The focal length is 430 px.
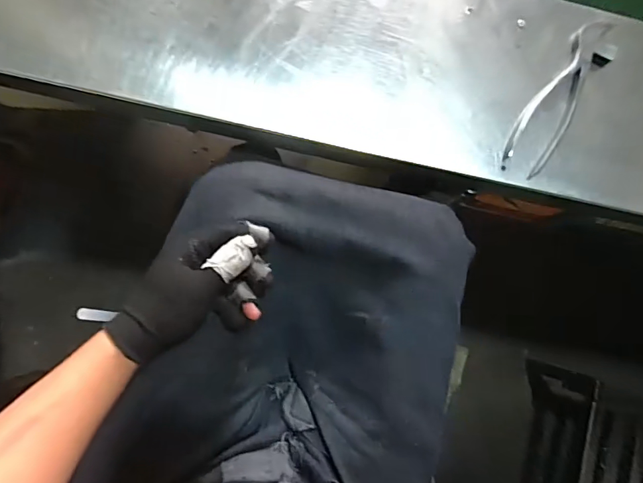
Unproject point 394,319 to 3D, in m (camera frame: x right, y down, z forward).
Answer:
(0.070, 0.075, 0.416)

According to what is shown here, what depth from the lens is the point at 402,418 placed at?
1.386ft

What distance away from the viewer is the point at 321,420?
452 millimetres

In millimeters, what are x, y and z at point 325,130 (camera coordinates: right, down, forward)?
(4, -114, 445)

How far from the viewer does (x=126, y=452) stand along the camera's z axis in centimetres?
43.4

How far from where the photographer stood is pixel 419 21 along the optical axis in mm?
459

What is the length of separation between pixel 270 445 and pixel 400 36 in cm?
45.5

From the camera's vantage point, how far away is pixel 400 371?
41.8 centimetres

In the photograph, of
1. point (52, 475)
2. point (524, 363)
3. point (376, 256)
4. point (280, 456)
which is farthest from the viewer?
point (524, 363)

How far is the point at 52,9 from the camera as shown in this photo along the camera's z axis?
1.389 ft

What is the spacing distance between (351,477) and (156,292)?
10.21 inches

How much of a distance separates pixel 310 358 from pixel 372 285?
0.118 m

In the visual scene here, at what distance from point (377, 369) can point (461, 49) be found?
0.346 meters

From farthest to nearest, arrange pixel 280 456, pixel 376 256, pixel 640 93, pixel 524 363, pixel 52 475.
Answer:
1. pixel 524 363
2. pixel 640 93
3. pixel 280 456
4. pixel 376 256
5. pixel 52 475

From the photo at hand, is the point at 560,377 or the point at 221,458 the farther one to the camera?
the point at 560,377

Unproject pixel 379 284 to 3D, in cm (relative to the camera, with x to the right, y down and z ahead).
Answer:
(5.6, 4.1, 41.6)

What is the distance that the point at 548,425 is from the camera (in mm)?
1141

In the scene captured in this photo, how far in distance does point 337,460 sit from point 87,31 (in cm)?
48.9

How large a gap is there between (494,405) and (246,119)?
3.921ft

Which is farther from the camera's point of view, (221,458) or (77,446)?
(221,458)

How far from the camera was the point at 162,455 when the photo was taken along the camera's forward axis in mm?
438

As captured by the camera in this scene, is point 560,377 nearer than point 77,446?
No

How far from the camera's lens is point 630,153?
1.064m
